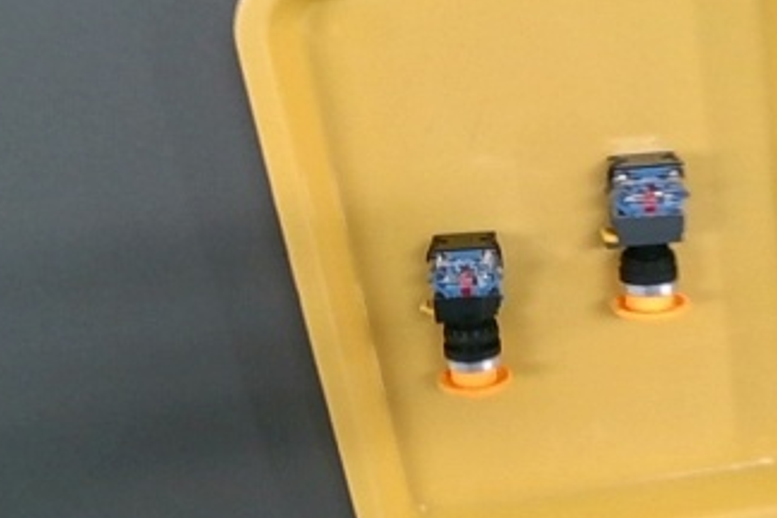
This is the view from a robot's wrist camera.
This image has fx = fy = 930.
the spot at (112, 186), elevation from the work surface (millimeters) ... 0
